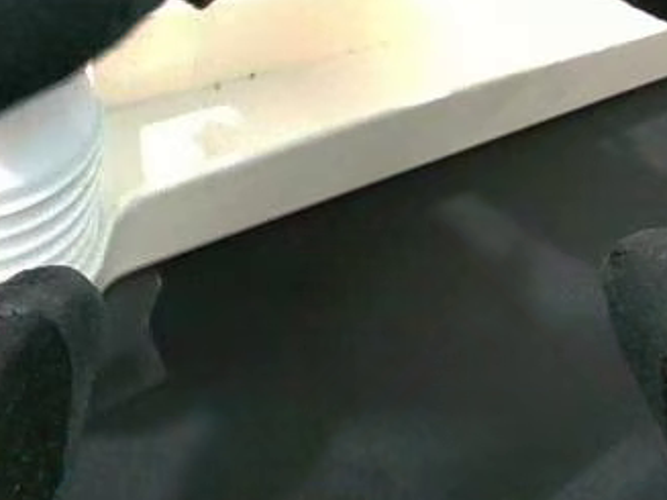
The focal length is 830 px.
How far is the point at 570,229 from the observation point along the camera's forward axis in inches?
11.73

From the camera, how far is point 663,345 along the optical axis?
0.087 meters

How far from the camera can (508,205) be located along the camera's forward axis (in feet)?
0.975

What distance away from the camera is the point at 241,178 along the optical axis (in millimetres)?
236

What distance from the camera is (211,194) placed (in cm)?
23.2

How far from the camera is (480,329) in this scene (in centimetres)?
26.2

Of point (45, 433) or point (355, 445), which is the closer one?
point (45, 433)

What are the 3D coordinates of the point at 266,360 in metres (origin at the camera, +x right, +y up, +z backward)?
(-0.019, -0.031, -0.236)

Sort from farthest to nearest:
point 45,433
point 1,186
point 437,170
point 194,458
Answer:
point 437,170
point 194,458
point 1,186
point 45,433

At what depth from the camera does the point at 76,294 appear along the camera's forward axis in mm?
90

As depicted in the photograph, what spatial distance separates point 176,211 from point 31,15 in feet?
0.488

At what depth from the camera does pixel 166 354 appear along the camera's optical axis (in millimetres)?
228

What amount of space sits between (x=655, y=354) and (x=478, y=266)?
0.616 feet

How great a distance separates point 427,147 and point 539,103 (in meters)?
0.056

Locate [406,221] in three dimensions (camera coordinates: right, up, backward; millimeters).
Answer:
(24, 9, -279)

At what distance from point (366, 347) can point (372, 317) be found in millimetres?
11

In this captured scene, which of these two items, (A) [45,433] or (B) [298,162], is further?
(B) [298,162]
